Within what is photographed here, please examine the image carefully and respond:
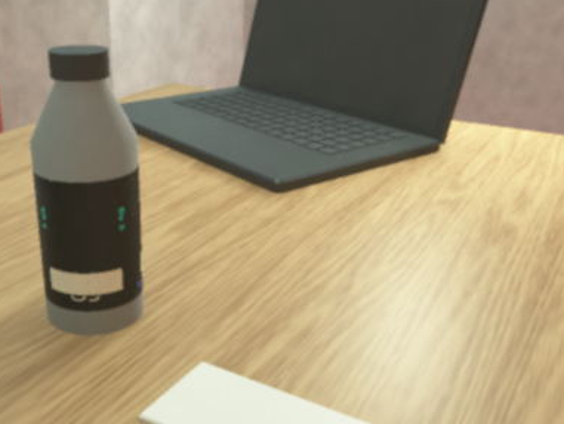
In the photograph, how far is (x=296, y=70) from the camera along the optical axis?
0.87m

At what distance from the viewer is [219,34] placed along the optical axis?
1609 mm

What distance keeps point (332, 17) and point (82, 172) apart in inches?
21.76

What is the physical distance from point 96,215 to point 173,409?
0.13m

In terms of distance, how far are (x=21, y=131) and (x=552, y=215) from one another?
0.53 meters

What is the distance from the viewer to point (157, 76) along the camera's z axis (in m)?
1.42

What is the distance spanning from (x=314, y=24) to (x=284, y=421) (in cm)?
66.1

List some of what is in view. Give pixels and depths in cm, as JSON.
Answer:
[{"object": "bottle", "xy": [88, 197], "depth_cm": 34.7}, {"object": "laptop", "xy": [341, 57], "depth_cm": 82.1}]

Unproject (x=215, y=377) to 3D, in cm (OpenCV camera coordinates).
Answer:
(-2.7, 6.8, 28.6)

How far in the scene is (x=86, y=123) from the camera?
1.116 ft

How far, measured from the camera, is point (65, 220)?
351 mm

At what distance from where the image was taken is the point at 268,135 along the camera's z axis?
722 millimetres

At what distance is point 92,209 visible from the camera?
1.148 ft

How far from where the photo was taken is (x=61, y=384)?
1.092 ft

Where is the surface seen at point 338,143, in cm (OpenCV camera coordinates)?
(5.4, -6.7, 70.2)
